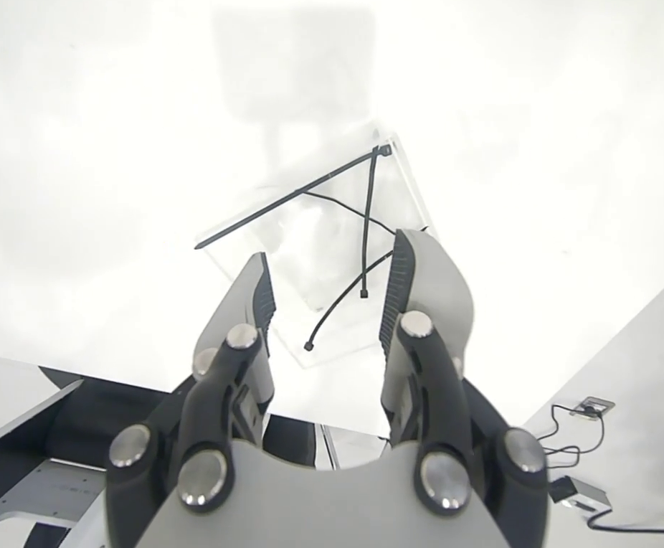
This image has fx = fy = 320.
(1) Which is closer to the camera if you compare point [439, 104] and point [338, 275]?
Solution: Point [439, 104]
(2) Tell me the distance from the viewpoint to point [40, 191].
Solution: 17.0 centimetres
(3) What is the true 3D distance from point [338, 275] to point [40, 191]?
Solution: 17.0 centimetres
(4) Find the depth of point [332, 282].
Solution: 19.4 centimetres
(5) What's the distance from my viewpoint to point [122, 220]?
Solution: 17.8 centimetres
